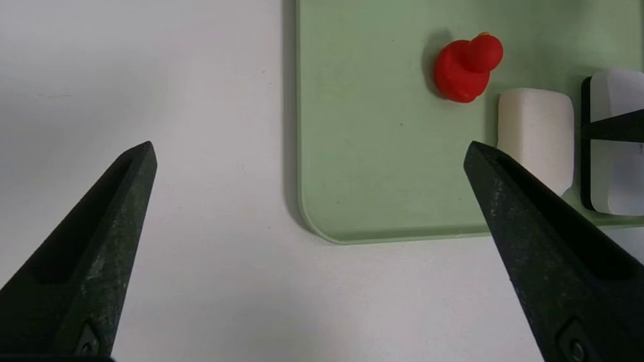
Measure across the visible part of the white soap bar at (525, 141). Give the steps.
Actual span: about 6.1 cm
Edges: (497, 141), (573, 141)
Apparent span = 573 - 497 = 76 px
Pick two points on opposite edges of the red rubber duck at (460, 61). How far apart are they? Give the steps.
Actual span: about 4.2 cm
Edges: (441, 50), (489, 78)
Apparent span = sqrt((489 - 441)^2 + (78 - 50)^2) = 56 px
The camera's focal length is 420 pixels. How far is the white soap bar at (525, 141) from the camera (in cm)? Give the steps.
Distance = focal length * actual span / apparent span = 420 * 6.1 / 76 = 33.7 cm
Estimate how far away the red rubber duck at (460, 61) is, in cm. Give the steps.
Distance = focal length * actual span / apparent span = 420 * 4.2 / 56 = 31.5 cm
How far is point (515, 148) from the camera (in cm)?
32.3
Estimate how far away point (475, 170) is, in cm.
12.0
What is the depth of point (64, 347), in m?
0.067
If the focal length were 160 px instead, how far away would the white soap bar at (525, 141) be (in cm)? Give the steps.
Distance = focal length * actual span / apparent span = 160 * 6.1 / 76 = 12.8 cm
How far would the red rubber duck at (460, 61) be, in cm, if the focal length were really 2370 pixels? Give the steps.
Distance = focal length * actual span / apparent span = 2370 * 4.2 / 56 = 177.8 cm
